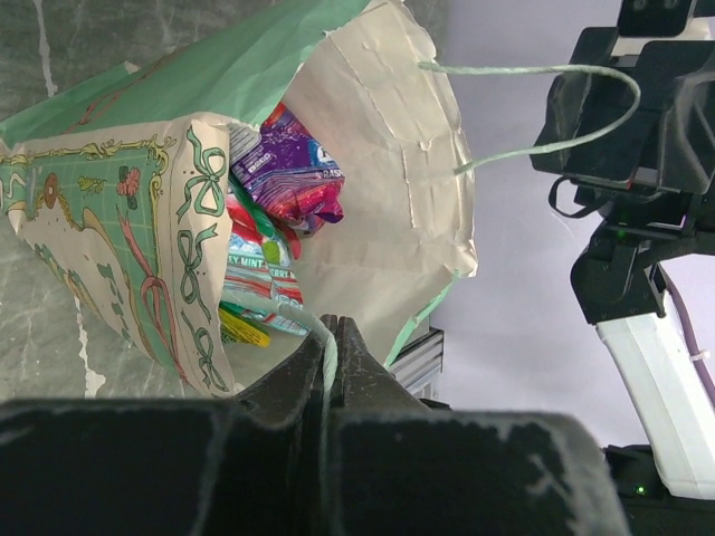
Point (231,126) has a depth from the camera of 15.9 cm.
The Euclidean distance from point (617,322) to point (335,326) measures 33.2 cm.
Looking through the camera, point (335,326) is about 12.9 cm away.
